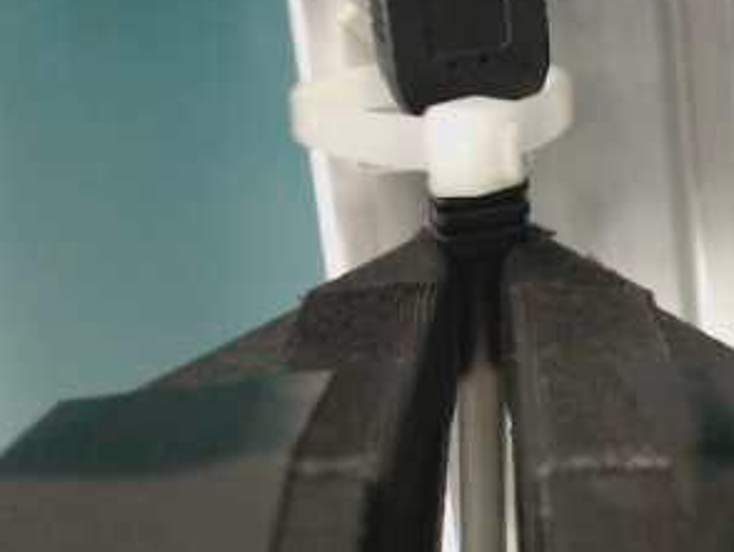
Check whether the distance from the camera to point <705, 43> is below 42 centimetres.
Yes.
Give me the range from the camera to point <685, 126>. Reply in plain English.
The distance between the lens and point <685, 126> is 19 centimetres.
What's the depth of point <136, 88> in this frame? Reply in plain English.
Point <136, 88> lies at roughly 21 centimetres from the camera.
How much is the distance from point <650, 218> to point <136, 88>? Reply in plain English.
distance from point <650, 218> to point <136, 88> is roughly 7 centimetres
In this image, is point <650, 218> over 8 centimetres away from the camera?
Yes.
How much distance separates the camera from point <590, 198>? Reply in plain English.
The camera is separated from point <590, 198> by 19 centimetres.
